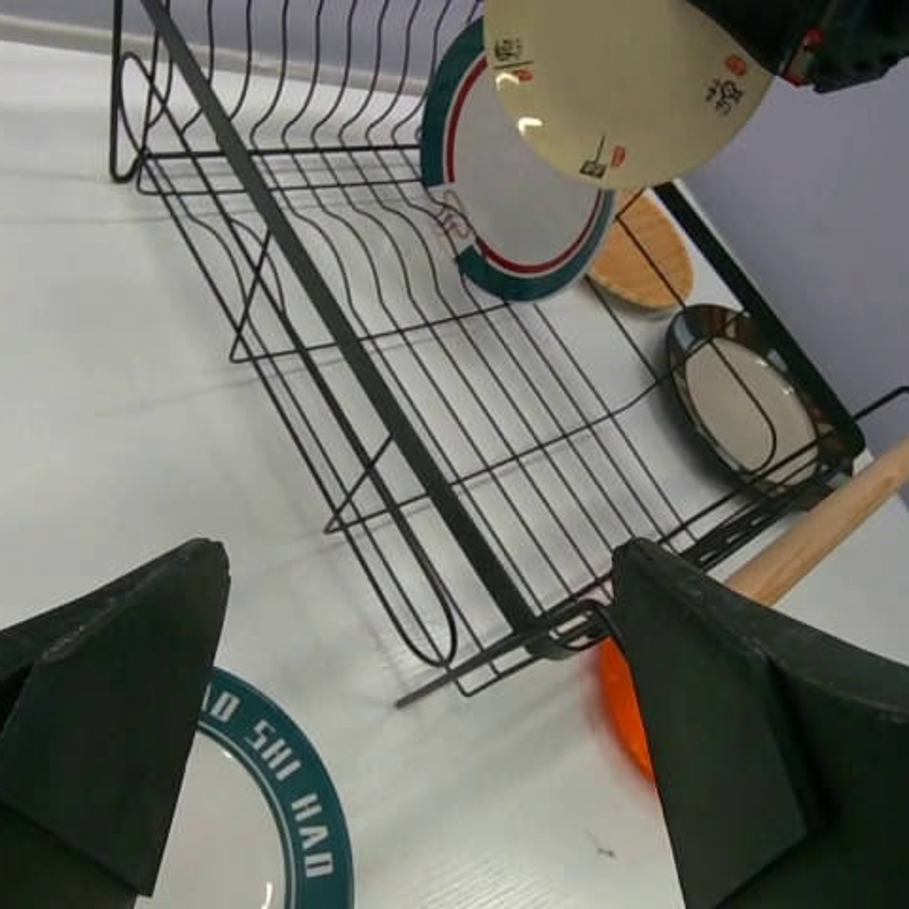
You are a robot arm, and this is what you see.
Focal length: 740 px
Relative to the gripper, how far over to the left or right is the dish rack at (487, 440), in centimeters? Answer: 3.4 cm to the right to line up with the dish rack at (487, 440).
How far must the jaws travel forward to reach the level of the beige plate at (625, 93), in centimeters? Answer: 29.1 cm in the pointing direction.
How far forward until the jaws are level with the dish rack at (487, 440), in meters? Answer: 0.261 m.
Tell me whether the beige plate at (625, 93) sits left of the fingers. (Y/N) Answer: N
